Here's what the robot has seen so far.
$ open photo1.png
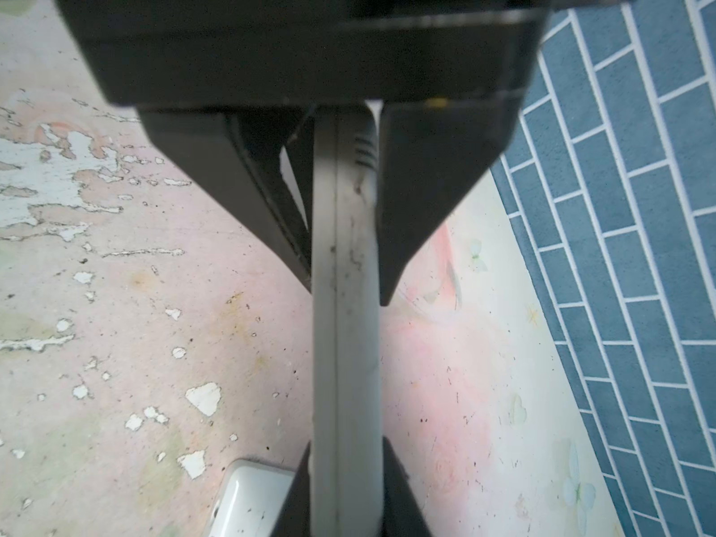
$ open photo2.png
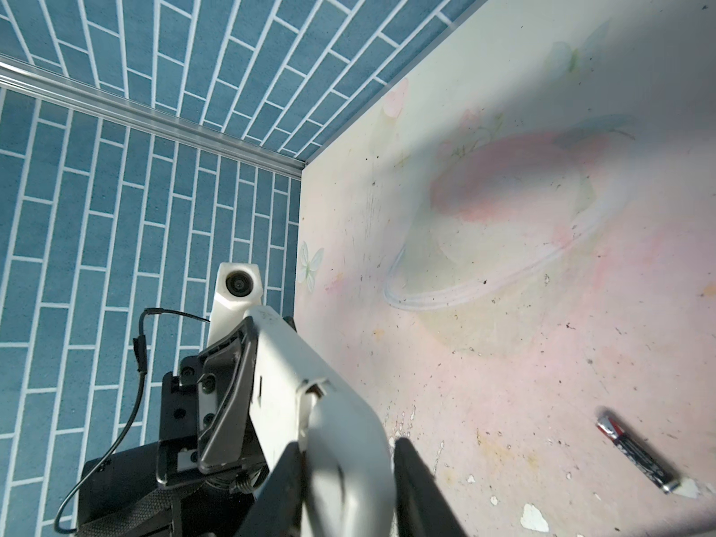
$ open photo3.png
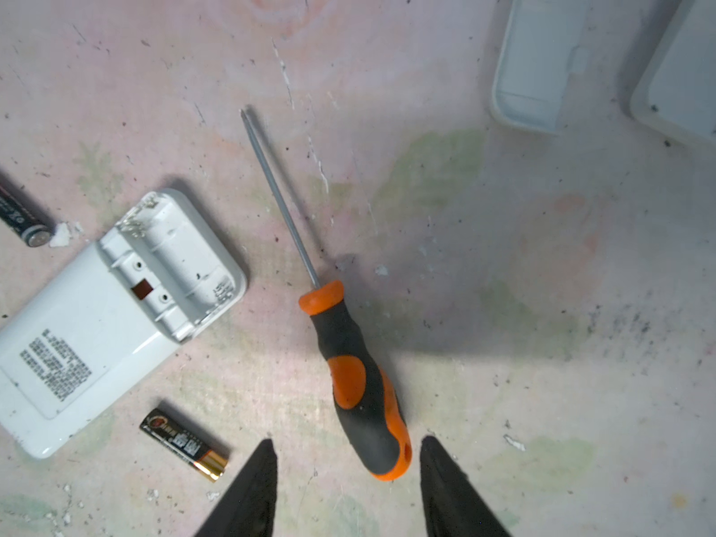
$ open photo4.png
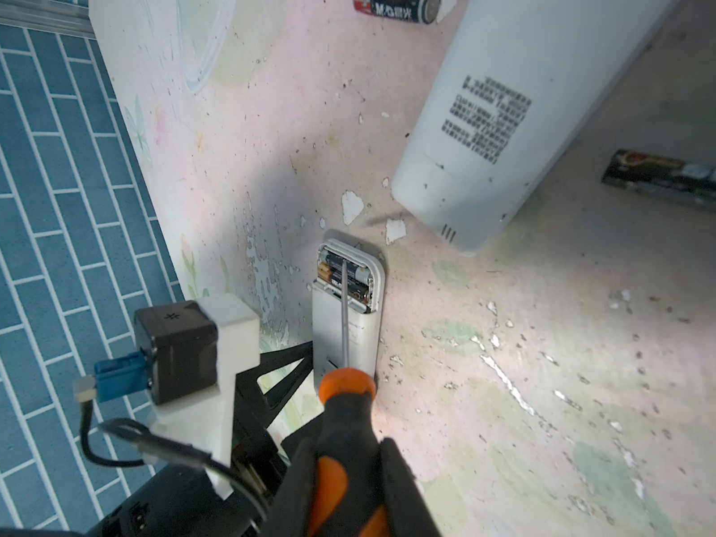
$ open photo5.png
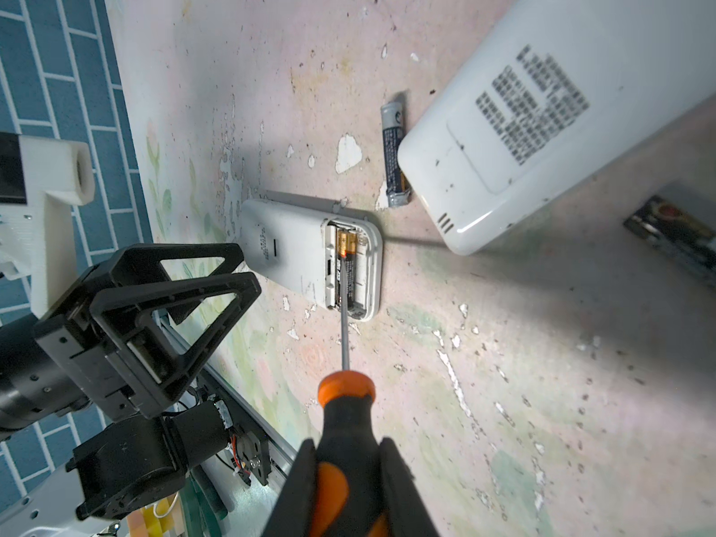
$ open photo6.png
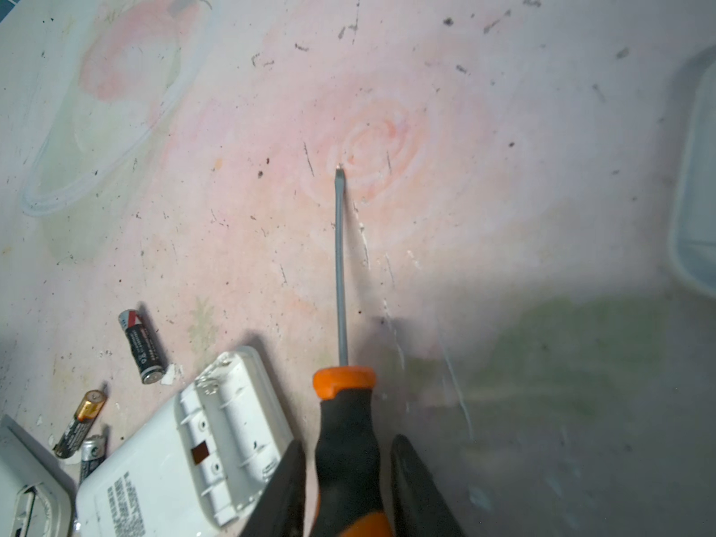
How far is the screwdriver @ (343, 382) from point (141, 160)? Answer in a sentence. It's about 0.202 metres.
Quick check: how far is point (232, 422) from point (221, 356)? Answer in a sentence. It comes to 0.024 metres.
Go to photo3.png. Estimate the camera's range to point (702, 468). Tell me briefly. Approximately 0.145 metres.
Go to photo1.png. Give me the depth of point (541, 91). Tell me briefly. Roughly 0.427 metres from the viewpoint.
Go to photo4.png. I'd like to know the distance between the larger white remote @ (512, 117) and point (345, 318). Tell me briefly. 0.106 metres
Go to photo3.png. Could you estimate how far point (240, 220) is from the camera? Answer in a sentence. The camera is 0.133 metres from point (240, 220).
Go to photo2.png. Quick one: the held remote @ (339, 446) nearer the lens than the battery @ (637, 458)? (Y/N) Y
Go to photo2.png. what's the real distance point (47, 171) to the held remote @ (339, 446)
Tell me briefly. Estimated: 0.683 metres.
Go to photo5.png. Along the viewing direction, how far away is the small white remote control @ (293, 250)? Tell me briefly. Maybe 0.195 metres.
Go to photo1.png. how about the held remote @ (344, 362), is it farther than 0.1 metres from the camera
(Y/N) N
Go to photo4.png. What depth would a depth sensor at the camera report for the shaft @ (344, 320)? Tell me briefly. Depth: 0.157 metres.
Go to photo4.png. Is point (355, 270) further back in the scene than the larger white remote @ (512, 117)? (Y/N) Y
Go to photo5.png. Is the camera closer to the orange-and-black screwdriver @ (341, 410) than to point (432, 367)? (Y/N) Y
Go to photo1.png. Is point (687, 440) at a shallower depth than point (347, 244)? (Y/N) N
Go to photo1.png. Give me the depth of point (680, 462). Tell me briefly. 0.459 metres, roughly.
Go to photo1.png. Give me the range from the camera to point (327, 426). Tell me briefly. Roughly 0.060 metres.
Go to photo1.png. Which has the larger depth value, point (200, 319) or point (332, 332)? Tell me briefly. Point (200, 319).
